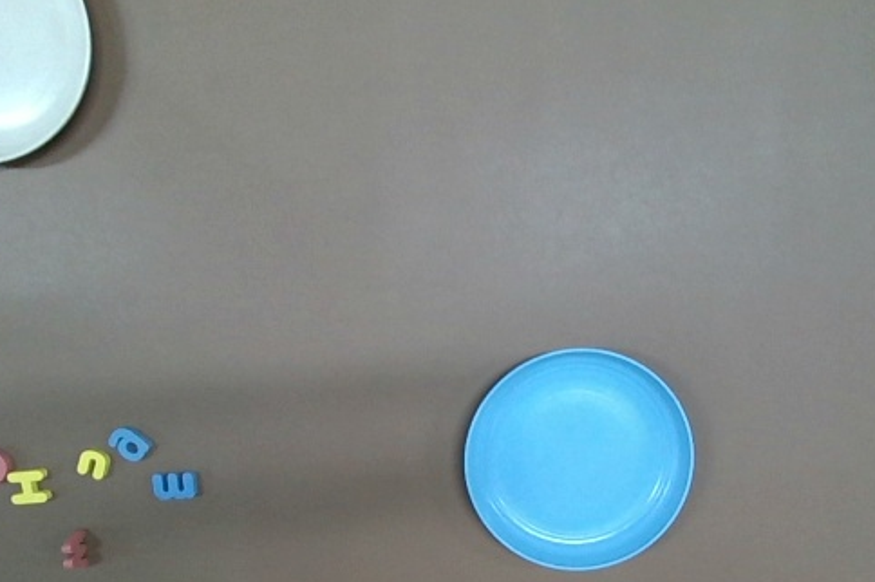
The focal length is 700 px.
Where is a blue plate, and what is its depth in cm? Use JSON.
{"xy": [579, 445], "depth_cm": 61.9}
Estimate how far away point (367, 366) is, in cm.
61.0
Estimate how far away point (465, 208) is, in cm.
58.9
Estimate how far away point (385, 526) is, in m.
0.63
